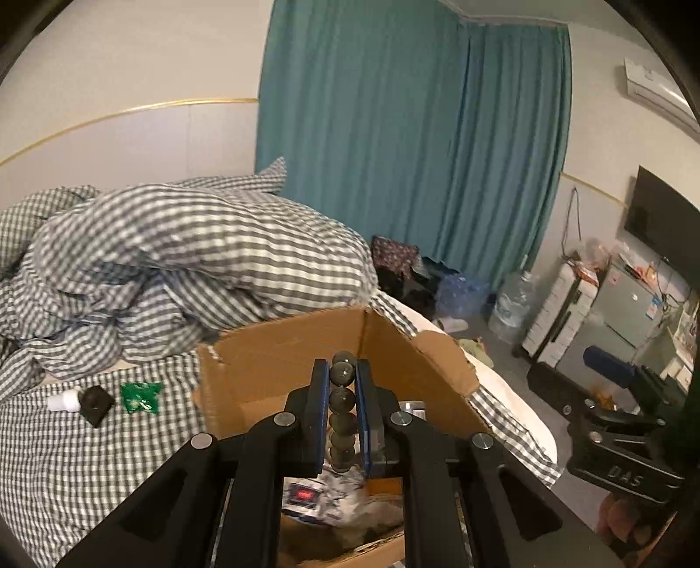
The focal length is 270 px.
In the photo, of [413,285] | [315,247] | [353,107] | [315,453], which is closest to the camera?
[315,453]

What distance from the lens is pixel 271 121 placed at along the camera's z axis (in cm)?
112.4

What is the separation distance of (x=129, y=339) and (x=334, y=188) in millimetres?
1442

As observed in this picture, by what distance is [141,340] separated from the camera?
16.22 inches

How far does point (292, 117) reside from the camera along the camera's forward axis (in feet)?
3.841

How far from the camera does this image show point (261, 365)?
365 millimetres

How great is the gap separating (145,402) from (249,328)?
0.258 meters

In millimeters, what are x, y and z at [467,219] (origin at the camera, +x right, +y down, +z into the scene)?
(1068, -666, 2030)

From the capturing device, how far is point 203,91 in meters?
0.825

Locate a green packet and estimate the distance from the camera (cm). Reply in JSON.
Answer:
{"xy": [140, 395], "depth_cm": 34.9}

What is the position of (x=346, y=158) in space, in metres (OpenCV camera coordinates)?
(0.040, -0.862, 1.498)

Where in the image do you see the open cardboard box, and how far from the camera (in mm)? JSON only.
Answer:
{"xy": [280, 349], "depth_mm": 366}

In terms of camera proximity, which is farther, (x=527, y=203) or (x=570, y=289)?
(x=527, y=203)

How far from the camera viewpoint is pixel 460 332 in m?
1.580

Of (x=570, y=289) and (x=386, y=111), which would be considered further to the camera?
(x=386, y=111)

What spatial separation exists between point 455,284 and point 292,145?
1.311m

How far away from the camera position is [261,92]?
1.001m

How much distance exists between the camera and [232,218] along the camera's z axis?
0.330 meters

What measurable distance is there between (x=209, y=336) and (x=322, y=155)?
4.248 feet
